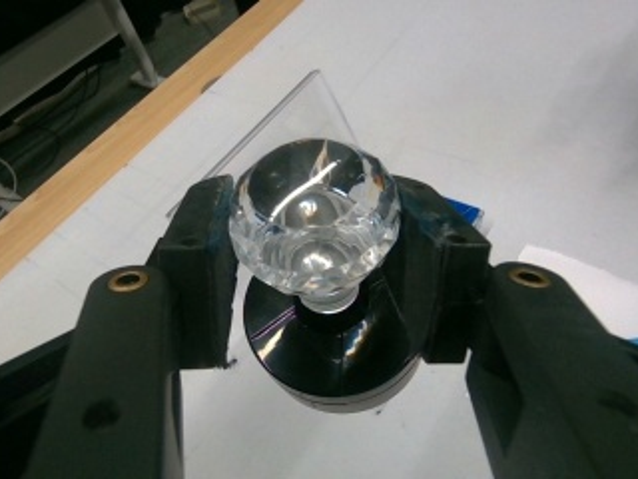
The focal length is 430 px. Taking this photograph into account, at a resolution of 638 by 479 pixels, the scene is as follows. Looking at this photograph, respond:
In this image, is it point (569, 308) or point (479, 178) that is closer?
point (569, 308)

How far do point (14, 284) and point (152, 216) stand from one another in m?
0.122

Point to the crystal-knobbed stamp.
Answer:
(316, 212)

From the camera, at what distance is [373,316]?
0.368 ft

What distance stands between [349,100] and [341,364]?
0.332 metres

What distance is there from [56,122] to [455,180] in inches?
72.55

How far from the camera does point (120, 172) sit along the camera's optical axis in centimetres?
39.3

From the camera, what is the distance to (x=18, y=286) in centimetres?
32.9

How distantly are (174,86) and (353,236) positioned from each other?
477 mm

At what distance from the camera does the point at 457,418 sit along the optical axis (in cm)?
23.0

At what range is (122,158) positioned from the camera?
1.417 ft

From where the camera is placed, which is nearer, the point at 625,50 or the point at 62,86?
the point at 625,50

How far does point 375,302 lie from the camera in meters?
0.114

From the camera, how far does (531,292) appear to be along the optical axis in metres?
0.075

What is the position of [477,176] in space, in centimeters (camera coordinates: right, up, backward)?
(11.5, 4.6, -32.5)

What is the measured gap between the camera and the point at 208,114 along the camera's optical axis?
1.391 ft

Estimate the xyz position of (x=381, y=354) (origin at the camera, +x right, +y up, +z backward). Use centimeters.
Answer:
(1.5, -2.8, -10.8)

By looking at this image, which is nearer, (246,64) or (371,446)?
(371,446)
